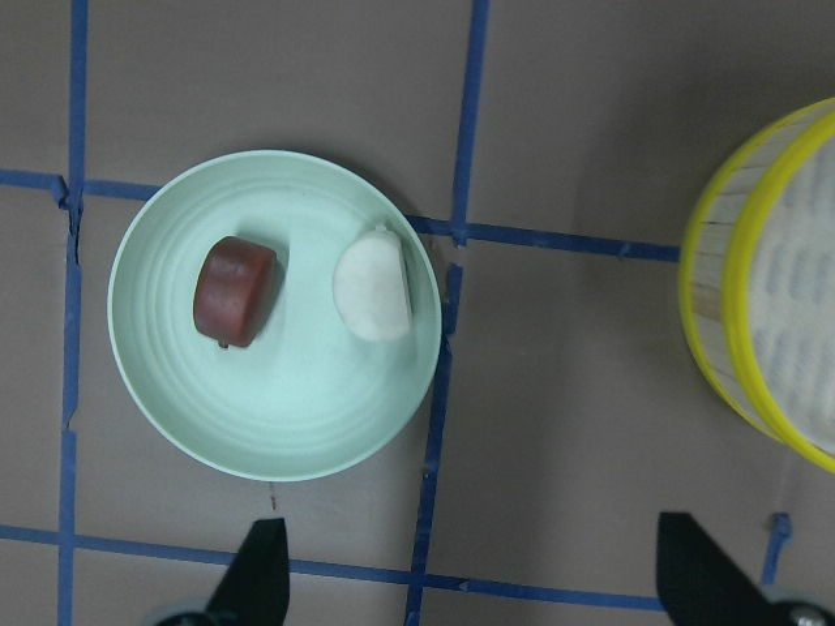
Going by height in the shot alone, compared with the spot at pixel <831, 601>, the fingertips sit higher.
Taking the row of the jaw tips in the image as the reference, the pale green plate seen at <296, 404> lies above it.
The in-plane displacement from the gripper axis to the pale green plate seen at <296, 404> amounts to 9.5 cm to the left and 2.8 cm down.
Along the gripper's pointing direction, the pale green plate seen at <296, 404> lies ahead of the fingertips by 23.3 cm.
